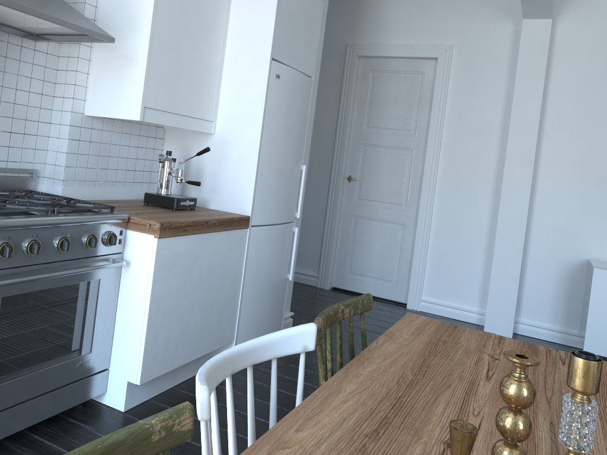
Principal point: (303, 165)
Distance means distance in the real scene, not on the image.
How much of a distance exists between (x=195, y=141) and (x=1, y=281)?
156 centimetres

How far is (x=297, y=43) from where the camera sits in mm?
3321

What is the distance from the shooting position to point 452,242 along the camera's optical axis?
4.73 metres

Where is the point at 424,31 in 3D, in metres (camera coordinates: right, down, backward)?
(1.15, -1.27, -4.94)

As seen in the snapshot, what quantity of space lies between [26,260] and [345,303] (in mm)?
1224

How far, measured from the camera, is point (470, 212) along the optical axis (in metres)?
4.68

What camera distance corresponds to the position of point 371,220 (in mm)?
5131

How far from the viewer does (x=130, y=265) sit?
7.85 ft

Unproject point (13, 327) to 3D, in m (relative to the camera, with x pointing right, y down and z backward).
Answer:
(-1.08, 0.61, -1.95)

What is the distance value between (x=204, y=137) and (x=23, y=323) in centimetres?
152

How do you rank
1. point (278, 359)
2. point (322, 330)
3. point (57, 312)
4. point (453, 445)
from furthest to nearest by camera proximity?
1. point (278, 359)
2. point (57, 312)
3. point (322, 330)
4. point (453, 445)

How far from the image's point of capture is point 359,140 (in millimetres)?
5218

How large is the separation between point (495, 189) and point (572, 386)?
415cm

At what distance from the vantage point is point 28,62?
259cm

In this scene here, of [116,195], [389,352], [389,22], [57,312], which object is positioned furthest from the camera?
[389,22]

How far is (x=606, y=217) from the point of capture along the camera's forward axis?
4.23 m

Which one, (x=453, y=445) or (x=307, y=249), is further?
(x=307, y=249)

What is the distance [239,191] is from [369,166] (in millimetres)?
2325

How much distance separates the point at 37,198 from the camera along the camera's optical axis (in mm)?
2365

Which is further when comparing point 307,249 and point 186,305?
point 307,249

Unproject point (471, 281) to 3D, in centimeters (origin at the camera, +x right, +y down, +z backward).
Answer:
(150, 104, -465)

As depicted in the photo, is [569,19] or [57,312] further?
[569,19]

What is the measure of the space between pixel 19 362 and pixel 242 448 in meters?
0.96
